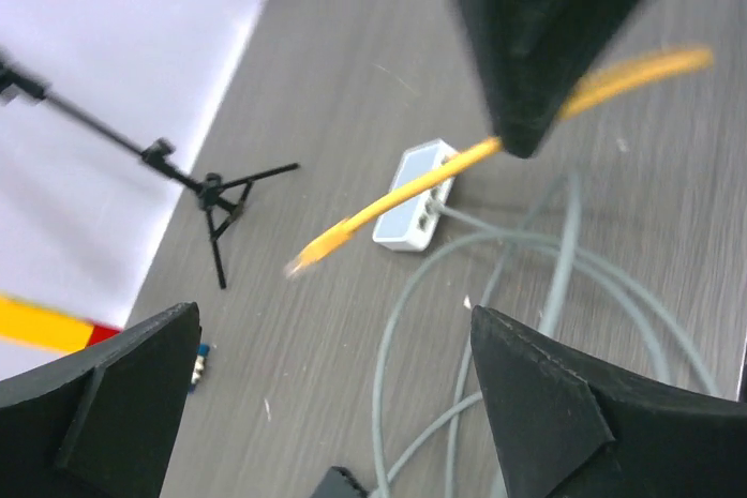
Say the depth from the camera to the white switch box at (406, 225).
43.2 cm.
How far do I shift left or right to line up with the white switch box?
Right: 6.3 cm.
